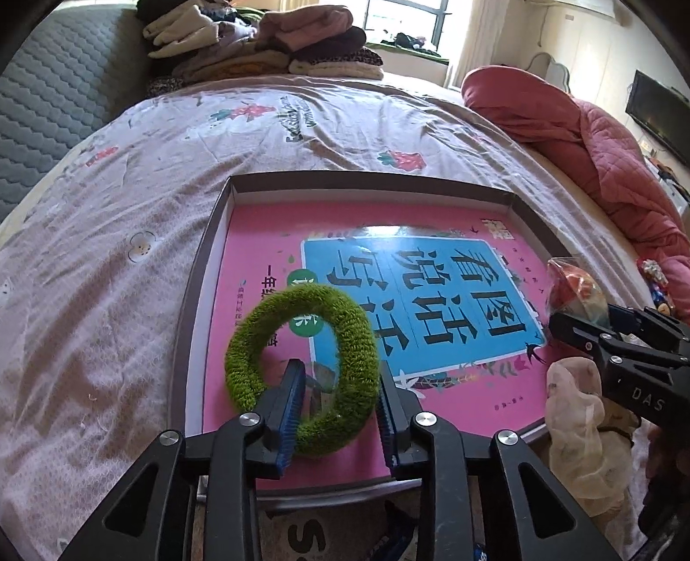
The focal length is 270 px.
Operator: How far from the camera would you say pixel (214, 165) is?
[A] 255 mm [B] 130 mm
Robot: [A] 255 mm
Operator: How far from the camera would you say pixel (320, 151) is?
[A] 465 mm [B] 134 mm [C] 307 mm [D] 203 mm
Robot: [C] 307 mm
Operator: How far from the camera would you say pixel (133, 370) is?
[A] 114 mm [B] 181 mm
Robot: [A] 114 mm
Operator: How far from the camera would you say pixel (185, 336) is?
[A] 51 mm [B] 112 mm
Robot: [B] 112 mm
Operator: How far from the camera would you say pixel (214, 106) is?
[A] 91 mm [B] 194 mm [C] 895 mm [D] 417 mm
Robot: [D] 417 mm
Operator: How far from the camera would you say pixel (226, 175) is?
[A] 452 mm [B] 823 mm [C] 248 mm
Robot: [C] 248 mm
